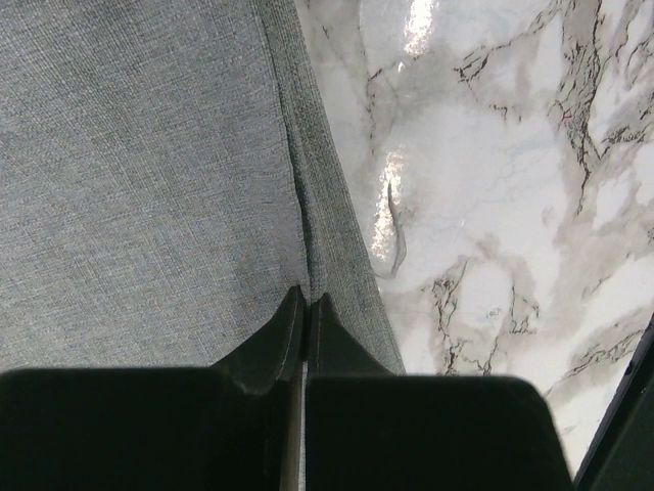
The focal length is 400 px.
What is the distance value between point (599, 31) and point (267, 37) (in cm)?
12.0

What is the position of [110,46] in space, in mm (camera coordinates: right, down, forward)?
(-69, -64, 124)

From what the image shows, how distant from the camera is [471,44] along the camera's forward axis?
0.465 ft

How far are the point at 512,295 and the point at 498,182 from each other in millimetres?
55

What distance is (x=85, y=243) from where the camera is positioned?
14.8cm

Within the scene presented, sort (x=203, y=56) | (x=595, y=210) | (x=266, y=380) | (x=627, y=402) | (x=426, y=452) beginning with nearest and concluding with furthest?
(x=426, y=452) < (x=266, y=380) < (x=203, y=56) < (x=595, y=210) < (x=627, y=402)

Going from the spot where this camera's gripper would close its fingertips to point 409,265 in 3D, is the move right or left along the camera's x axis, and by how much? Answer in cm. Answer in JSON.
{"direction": "right", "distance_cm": 4.1}

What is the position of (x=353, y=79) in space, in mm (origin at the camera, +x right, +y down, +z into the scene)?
(8, -61, 142)

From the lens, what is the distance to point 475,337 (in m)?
0.191

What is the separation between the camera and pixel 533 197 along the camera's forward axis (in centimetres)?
16.7

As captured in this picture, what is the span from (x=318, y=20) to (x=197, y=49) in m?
0.041

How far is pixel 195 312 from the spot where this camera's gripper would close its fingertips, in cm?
4.9

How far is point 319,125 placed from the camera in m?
0.145

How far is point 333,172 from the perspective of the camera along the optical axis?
152 mm

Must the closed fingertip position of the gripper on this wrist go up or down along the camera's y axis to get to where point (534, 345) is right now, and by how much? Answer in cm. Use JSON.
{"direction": "down", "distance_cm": 2.8}

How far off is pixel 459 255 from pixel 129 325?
0.462 ft

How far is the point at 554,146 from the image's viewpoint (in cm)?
16.0

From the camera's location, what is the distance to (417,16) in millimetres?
136

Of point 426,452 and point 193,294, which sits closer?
point 426,452

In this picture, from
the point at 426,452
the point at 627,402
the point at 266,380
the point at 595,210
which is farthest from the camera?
the point at 627,402

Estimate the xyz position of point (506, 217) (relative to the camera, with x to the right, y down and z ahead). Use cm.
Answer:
(7.5, -1.4, 16.9)

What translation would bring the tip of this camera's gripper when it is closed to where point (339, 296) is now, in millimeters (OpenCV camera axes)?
(10, 0, 13)

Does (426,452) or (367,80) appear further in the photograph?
(367,80)

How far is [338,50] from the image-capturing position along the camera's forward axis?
0.452ft

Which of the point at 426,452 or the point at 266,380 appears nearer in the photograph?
the point at 426,452

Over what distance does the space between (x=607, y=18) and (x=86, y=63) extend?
18.0 centimetres

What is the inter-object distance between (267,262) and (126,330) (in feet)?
0.217
